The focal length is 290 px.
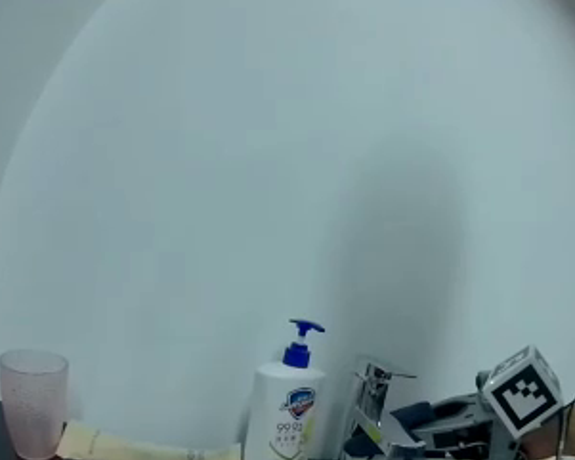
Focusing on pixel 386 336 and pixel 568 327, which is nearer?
pixel 386 336

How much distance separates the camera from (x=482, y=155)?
19.88 inches

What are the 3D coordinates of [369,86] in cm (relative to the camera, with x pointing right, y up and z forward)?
(12.3, 25.1, 48.6)

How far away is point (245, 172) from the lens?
42.8 centimetres

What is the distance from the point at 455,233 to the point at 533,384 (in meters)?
0.328

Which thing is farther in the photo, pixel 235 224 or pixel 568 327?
pixel 568 327

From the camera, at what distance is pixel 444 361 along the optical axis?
1.349 ft

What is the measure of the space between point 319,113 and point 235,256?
0.248m

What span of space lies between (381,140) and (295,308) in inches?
11.90

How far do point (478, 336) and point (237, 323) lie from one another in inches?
16.79

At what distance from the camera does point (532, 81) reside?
1.944 ft

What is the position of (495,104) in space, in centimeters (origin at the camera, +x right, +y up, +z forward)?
(42.9, 31.8, 54.1)

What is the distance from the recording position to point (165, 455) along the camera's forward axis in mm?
272

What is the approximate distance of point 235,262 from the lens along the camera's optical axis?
0.403 meters

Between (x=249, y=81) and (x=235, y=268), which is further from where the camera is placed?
(x=249, y=81)

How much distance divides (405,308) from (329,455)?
26.9 centimetres

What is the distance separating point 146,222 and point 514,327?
67.5 cm

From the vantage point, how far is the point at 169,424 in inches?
13.71

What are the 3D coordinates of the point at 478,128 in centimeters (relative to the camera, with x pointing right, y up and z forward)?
(36.7, 23.4, 51.7)

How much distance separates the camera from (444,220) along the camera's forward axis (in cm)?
46.3

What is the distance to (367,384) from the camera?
1.015 ft
